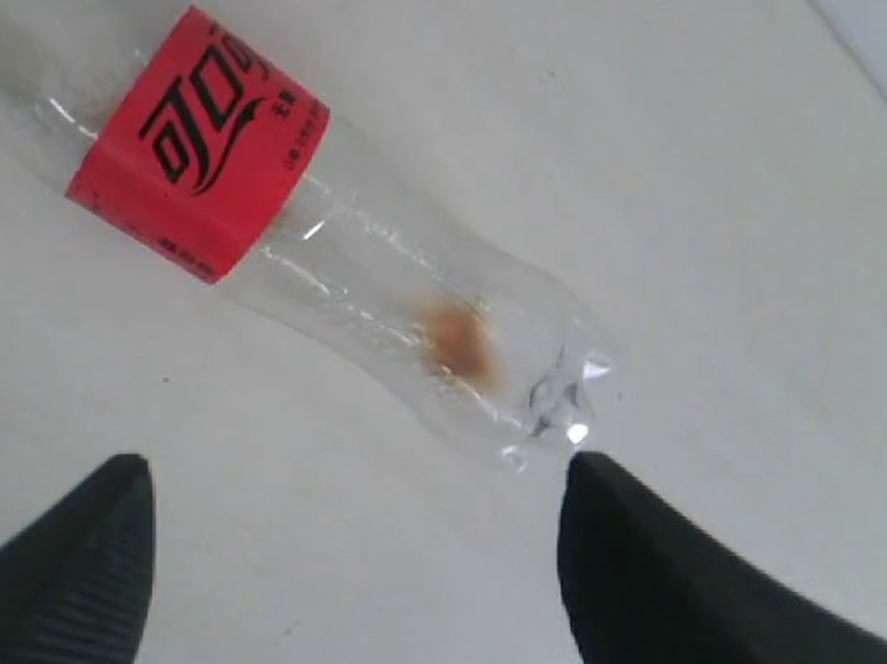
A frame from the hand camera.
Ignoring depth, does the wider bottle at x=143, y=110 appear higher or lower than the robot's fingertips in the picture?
higher
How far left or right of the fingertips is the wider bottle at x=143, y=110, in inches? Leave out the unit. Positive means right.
-2.0
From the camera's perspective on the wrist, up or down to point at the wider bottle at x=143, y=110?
up
